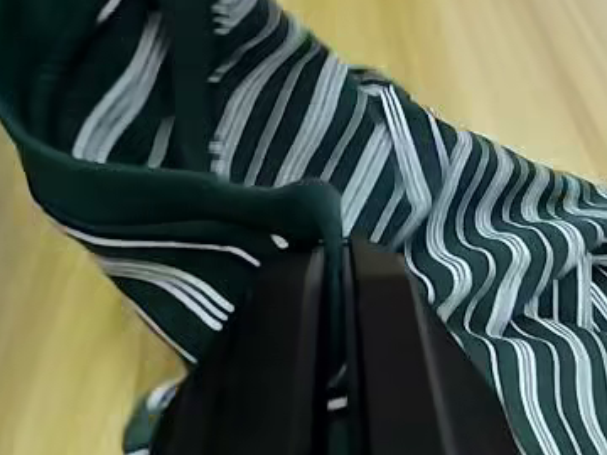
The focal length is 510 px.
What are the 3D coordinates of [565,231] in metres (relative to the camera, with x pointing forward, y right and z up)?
(0.255, 0.135, -0.002)

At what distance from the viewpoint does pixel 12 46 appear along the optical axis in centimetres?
11.6

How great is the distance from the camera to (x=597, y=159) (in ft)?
1.240

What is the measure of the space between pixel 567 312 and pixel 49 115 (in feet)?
0.767

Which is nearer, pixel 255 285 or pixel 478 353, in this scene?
pixel 255 285

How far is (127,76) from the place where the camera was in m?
0.139

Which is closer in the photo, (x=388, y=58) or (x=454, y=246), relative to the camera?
(x=454, y=246)

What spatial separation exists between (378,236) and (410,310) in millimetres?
144

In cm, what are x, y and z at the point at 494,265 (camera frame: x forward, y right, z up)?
(22.9, 8.7, -1.7)

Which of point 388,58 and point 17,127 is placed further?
point 388,58

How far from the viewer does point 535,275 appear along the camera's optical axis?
0.238 metres

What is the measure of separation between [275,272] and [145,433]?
11.5 centimetres

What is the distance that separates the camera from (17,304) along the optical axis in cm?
17.7

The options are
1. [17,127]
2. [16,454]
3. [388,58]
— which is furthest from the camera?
[388,58]

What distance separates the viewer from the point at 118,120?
0.461 ft

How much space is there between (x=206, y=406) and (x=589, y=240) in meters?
0.259

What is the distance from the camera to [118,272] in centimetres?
13.6

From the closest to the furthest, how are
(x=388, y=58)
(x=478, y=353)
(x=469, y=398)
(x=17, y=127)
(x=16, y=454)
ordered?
(x=469, y=398), (x=17, y=127), (x=16, y=454), (x=478, y=353), (x=388, y=58)

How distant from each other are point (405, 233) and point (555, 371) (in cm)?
8.9

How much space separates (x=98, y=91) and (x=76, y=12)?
0.064 ft

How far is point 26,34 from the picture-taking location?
0.386 ft

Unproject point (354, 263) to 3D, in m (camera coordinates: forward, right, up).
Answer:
(0.084, 0.009, -0.006)

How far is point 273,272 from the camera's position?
8.2cm
